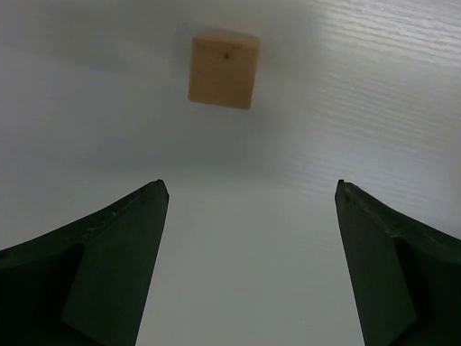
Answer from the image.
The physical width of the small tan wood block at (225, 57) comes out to 2.9 cm.
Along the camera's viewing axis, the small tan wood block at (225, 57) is 15.9 cm out.
